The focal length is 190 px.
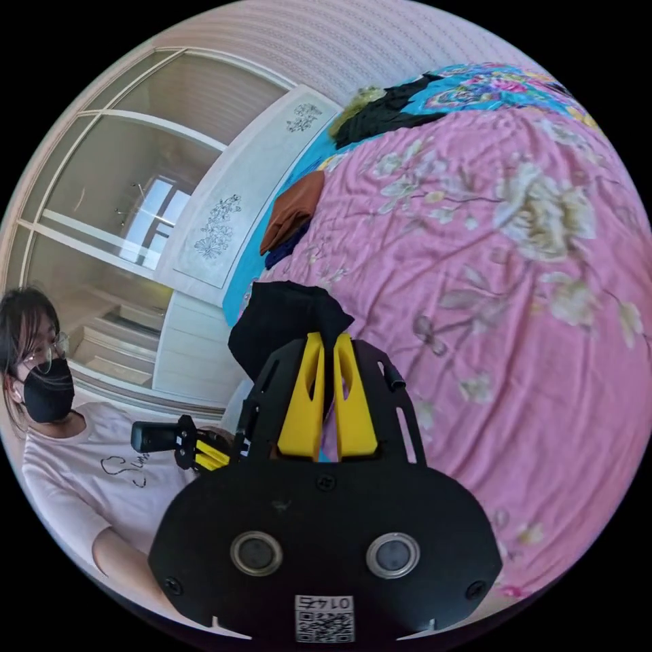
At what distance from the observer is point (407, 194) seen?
292 millimetres

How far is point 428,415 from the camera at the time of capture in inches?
7.21

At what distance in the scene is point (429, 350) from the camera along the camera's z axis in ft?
0.68

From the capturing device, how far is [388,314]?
0.26m

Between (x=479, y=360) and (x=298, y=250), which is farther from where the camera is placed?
(x=298, y=250)

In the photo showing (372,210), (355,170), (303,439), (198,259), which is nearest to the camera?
(303,439)

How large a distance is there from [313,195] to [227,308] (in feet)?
2.60

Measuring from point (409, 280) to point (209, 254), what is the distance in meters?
1.20

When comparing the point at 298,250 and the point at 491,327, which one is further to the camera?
the point at 298,250

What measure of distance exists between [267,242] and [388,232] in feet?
1.62

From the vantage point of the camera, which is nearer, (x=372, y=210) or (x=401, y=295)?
(x=401, y=295)

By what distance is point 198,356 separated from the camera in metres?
1.29

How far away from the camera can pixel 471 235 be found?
19.5cm

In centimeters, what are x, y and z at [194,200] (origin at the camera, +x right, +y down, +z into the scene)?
(-81.6, -81.7, 84.0)

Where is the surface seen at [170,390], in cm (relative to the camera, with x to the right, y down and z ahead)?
(-130.1, 48.2, 123.6)

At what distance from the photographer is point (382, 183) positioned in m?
0.35

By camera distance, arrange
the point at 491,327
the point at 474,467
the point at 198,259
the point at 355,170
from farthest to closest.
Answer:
the point at 198,259 → the point at 355,170 → the point at 491,327 → the point at 474,467

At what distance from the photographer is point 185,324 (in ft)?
3.83

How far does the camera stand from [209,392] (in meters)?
1.43

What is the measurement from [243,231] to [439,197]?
1.17 m

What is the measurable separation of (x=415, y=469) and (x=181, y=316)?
152.4 centimetres

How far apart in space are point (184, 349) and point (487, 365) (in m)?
1.64

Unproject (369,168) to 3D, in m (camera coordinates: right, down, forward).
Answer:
(0.118, -0.445, 0.396)
